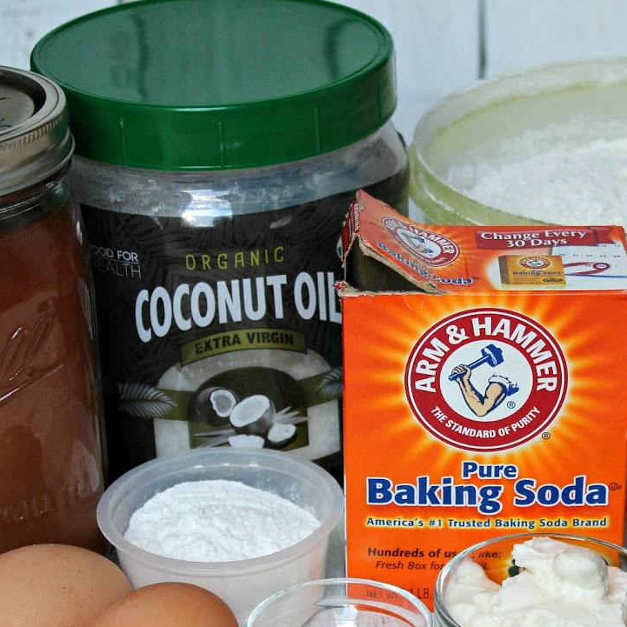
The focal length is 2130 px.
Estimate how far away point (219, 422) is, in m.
0.731
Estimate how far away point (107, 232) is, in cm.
69.9
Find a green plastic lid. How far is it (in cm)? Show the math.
Position in the image: (220, 79)
Opposite edges: (33, 69), (394, 76)
Apparent size = √((394 − 33)² + (76 − 69)²) = 361 px
True size ≈ 12.1 cm
Distance = focal length × true size / apparent size = 2130 × 12.1 / 361 = 71.4 cm
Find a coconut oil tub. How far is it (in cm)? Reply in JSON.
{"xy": [225, 210], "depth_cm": 69.2}
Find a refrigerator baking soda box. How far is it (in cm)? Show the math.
Position in the image: (481, 386)
Opposite edges: (430, 599), (509, 228)
Apparent size = √((509 − 430)² + (599 − 228)²) = 379 px
True size ≈ 12.1 cm
Distance = focal length × true size / apparent size = 2130 × 12.1 / 379 = 68.0 cm
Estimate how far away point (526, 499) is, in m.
0.691
